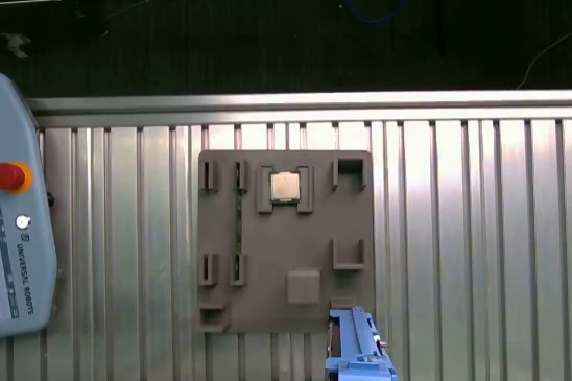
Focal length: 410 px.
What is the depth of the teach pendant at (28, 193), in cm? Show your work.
True span: about 25.1 cm
Opposite edges: (28, 109), (28, 332)
Apparent span = 332 - 109 = 223 px
Depth = focal length * true span / apparent span = 410 * 25.1 / 223 = 46.1 cm
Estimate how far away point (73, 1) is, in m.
1.150
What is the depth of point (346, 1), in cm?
132.0
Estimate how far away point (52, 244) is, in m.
0.459
